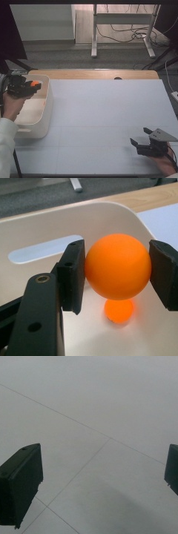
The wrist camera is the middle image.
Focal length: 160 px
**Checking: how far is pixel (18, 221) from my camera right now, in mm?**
~148 mm

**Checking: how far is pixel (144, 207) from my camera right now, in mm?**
~403 mm

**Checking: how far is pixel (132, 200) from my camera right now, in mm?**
~418 mm

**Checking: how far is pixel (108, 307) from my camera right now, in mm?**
~230 mm

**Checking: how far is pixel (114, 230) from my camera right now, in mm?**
~175 mm

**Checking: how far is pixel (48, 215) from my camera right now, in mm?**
~152 mm

